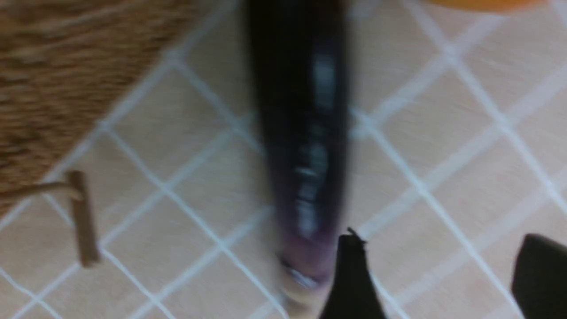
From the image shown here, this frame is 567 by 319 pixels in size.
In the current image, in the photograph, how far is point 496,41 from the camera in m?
0.18

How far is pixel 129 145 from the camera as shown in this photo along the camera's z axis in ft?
0.64

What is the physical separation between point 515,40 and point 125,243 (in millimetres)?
209

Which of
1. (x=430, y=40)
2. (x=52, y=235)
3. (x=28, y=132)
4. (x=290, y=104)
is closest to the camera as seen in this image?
(x=28, y=132)

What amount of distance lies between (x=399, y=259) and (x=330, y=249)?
4.8 centimetres

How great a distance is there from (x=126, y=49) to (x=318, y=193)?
0.292 ft

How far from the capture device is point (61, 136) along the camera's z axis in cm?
16.0

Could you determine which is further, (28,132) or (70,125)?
(70,125)

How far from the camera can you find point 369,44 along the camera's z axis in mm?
181

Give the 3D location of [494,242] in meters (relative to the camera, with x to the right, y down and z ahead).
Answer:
(0.103, 0.039, 0.200)

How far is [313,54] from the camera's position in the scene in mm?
148

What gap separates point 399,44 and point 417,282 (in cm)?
11.8

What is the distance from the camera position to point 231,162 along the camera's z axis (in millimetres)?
194

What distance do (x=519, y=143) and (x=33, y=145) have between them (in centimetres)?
20.4

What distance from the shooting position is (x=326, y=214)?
16.8 cm

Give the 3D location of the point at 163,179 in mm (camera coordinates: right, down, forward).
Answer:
(-60, 7, 197)

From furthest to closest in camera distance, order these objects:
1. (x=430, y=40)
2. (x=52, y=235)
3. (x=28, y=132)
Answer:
1. (x=52, y=235)
2. (x=430, y=40)
3. (x=28, y=132)

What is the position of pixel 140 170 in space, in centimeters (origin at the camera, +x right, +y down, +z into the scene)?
(-7.1, 0.3, 19.6)

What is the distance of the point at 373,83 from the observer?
185 mm

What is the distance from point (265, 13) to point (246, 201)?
0.09m

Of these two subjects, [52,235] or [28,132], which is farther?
[52,235]

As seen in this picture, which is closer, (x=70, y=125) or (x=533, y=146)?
(x=70, y=125)

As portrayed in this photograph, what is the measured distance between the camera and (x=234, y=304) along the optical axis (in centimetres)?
21.1
